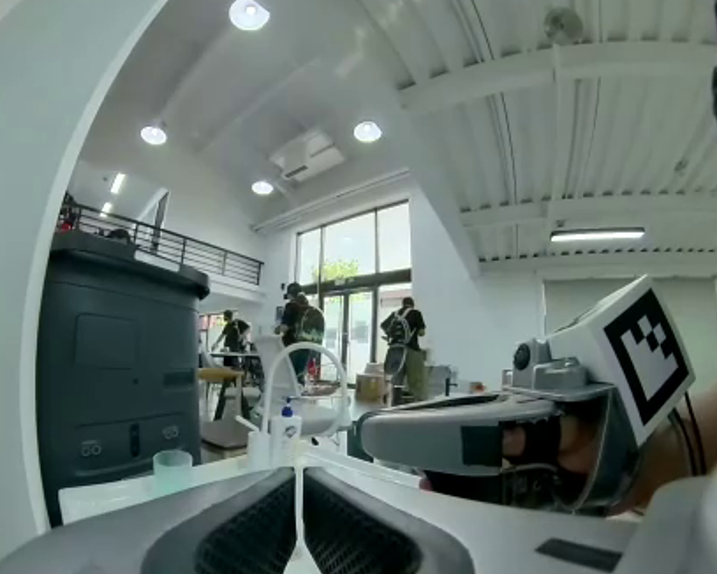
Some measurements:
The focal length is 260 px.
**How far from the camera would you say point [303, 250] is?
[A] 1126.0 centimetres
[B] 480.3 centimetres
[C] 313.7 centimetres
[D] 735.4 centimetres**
D

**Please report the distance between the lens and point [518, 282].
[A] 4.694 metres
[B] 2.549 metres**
A

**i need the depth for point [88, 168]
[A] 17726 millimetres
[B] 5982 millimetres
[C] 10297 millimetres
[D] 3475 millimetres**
D

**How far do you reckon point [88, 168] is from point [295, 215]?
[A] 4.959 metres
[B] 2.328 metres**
A

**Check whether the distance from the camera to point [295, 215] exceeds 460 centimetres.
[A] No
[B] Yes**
B

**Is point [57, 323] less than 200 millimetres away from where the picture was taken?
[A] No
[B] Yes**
A

